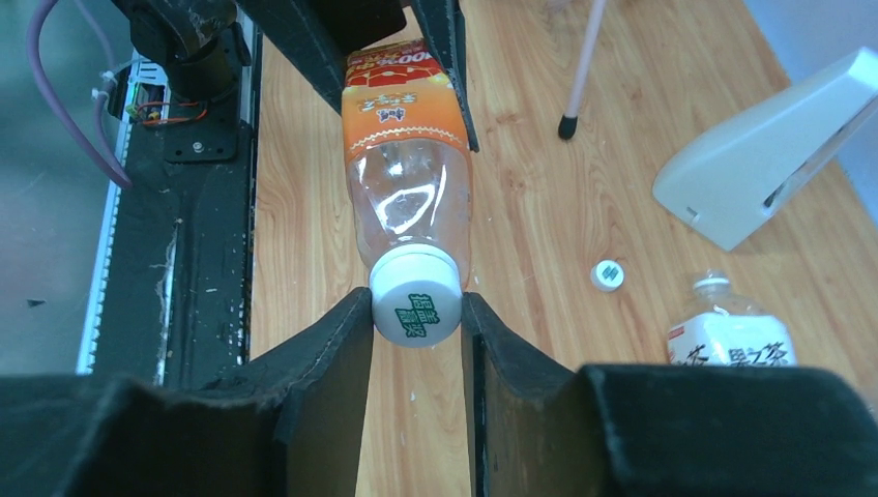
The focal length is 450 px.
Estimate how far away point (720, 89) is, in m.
0.589
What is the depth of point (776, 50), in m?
0.638
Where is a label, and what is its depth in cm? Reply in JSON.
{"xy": [714, 341], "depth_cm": 36.5}
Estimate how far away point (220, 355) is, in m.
0.380
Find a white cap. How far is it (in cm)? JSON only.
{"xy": [412, 276], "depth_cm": 13.3}
